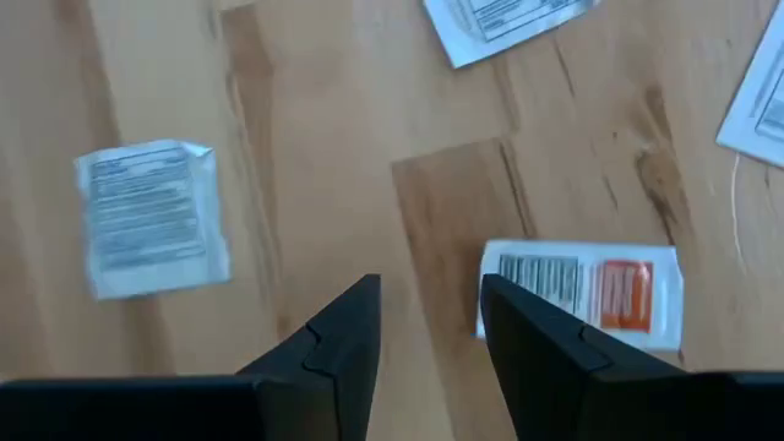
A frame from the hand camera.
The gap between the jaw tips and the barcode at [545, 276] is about 4.0 cm.
